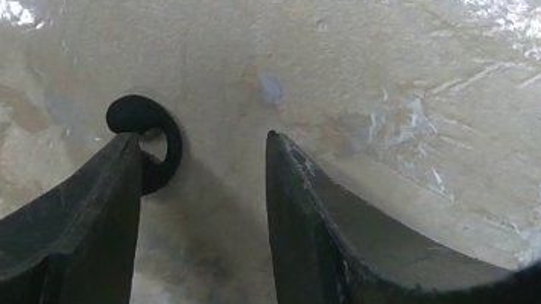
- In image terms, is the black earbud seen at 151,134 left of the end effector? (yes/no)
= yes
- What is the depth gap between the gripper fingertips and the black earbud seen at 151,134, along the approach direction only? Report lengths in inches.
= 0.5
